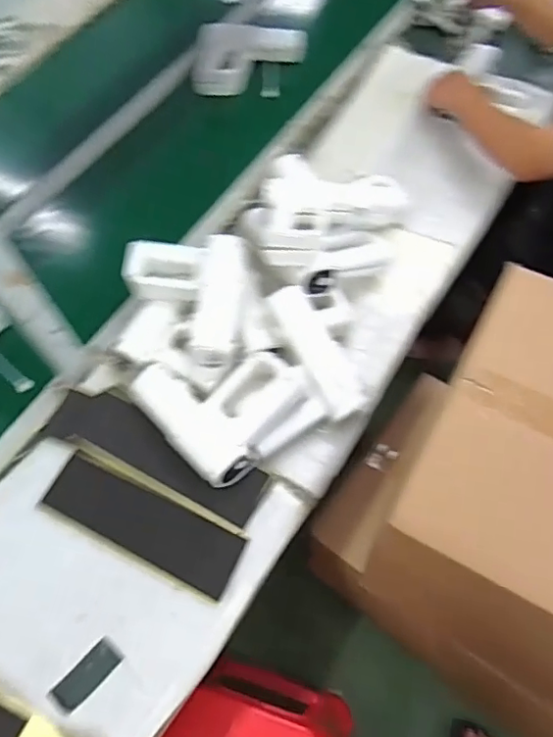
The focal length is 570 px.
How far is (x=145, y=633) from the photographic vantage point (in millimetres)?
761

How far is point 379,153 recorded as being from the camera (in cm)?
116.5

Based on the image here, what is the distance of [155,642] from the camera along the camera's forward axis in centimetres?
75.5

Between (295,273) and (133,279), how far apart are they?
0.274 metres

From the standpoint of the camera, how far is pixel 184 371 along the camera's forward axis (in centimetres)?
86.5

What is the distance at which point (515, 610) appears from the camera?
4.557ft

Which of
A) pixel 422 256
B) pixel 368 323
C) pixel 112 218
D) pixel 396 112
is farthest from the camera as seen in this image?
pixel 112 218

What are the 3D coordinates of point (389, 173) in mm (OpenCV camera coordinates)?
(223, -383, 1121)

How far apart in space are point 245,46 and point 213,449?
96.8 centimetres

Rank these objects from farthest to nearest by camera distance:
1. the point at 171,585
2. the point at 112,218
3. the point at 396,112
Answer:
1. the point at 112,218
2. the point at 396,112
3. the point at 171,585

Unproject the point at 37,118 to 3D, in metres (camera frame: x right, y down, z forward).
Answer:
(-0.652, -0.684, 1.554)

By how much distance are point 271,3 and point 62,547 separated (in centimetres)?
145.4

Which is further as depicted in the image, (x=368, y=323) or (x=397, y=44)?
(x=397, y=44)

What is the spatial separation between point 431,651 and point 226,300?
114.5cm

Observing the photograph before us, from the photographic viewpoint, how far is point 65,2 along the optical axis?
144.6cm

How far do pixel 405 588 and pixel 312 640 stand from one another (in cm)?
28.3

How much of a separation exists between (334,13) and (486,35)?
1.413ft

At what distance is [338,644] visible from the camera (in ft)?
4.980

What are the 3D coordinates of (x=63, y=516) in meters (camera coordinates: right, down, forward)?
(-0.309, 0.215, 0.824)

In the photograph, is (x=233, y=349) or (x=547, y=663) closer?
(x=233, y=349)

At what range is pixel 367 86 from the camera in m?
1.258

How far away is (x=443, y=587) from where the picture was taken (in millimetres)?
1493

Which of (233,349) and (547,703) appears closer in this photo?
(233,349)
